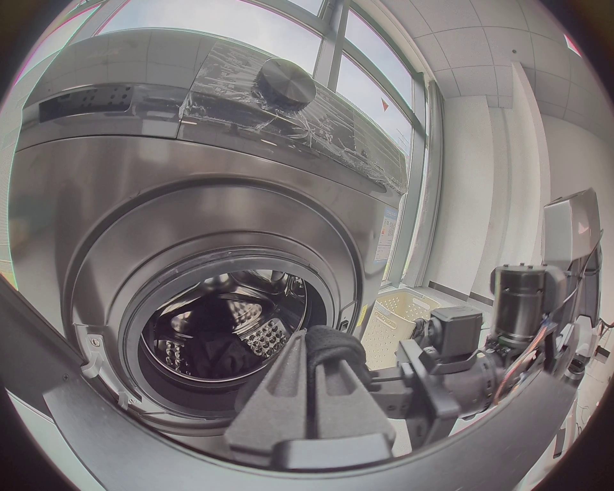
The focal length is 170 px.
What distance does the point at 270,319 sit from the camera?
0.571 m

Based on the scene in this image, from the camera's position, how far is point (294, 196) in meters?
0.176

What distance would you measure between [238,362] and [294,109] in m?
0.475

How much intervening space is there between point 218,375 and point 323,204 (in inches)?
17.06

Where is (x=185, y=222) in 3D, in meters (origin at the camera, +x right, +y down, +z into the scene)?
(-0.104, -0.020, 0.124)

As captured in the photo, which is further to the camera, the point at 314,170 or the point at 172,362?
the point at 172,362

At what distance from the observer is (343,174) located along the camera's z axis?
0.201 m

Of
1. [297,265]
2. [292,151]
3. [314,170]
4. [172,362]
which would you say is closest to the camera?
[292,151]

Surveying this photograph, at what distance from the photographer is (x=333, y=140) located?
17.4 cm

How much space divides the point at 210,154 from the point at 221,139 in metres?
0.016

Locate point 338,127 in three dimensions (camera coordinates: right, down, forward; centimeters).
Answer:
(4.0, -14.6, 17.8)

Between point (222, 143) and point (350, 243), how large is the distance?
0.212 meters

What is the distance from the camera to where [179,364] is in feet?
1.030

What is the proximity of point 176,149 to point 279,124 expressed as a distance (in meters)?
0.093

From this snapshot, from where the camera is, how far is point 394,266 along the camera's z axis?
1881 millimetres

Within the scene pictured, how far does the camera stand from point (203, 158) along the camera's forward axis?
11.3 centimetres

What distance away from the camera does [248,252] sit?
0.165 meters

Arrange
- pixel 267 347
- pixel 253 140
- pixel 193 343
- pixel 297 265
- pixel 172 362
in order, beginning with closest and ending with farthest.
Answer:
pixel 253 140 → pixel 297 265 → pixel 172 362 → pixel 193 343 → pixel 267 347

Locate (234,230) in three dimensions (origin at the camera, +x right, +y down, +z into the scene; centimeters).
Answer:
(-6.9, -1.5, 15.4)

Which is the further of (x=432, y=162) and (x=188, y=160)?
(x=432, y=162)

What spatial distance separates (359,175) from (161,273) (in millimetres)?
258

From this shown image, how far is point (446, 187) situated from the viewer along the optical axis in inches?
67.72

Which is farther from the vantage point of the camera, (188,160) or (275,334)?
(275,334)
